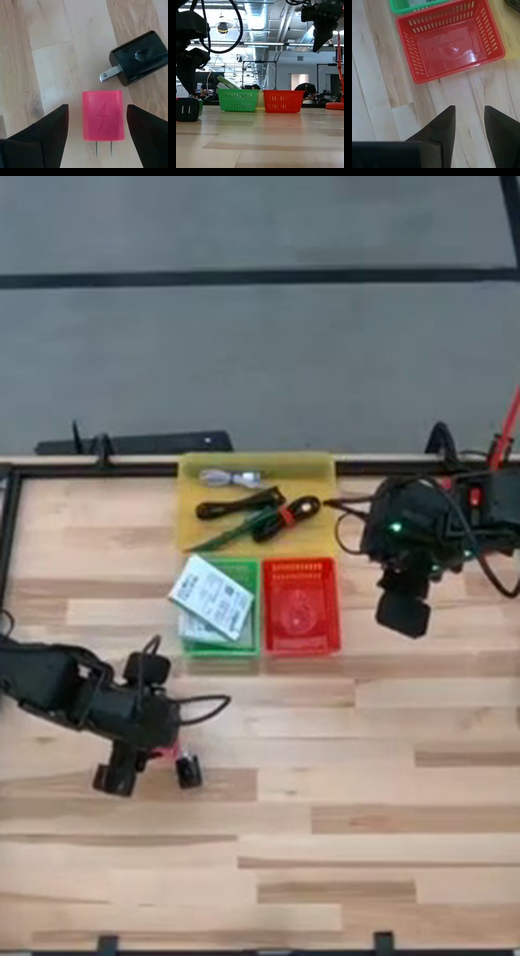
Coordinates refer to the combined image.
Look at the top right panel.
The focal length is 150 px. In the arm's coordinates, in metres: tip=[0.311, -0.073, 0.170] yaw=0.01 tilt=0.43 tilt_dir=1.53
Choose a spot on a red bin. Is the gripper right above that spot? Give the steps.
Red bin: at (448, 44)
Where the gripper would land: (459, 101)
Offset right in the picture: about -0.022 m
Offset up in the picture: about 0.109 m
Picture right, in the arm's axes = (cos(yaw), sin(yaw)) = (cos(0.01), sin(0.01)) = (1.000, 0.010)
Picture up, in the arm's axes = (-sin(yaw), cos(yaw)) = (-0.010, 1.000)
Move = offset right * picture right + offset up * picture up = -0.022 * (1.000, 0.010) + 0.109 * (-0.010, 1.000) = (-0.023, 0.109) m
New position = tip + move = (0.311, -0.073) + (-0.023, 0.109) = (0.288, 0.036) m
Length of the move = sqrt((-0.023)^2 + 0.109^2) = 0.111 m
Lined up (within 0.02 m)? 0.111 >= 0.02, so no
